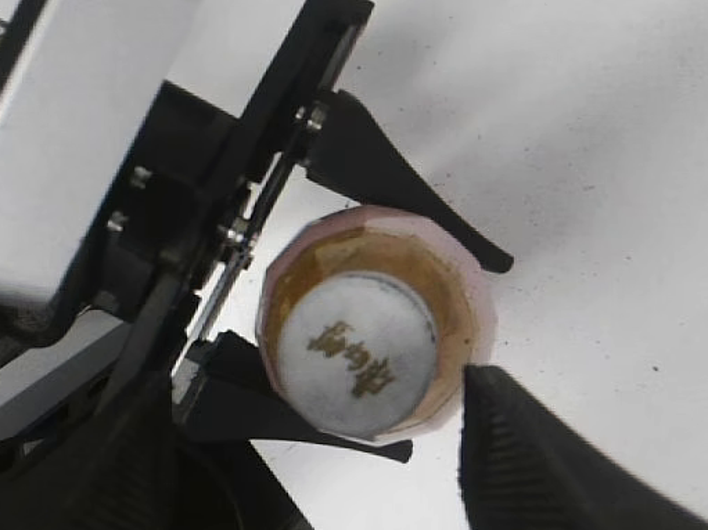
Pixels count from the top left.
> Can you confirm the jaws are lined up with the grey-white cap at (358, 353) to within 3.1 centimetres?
yes
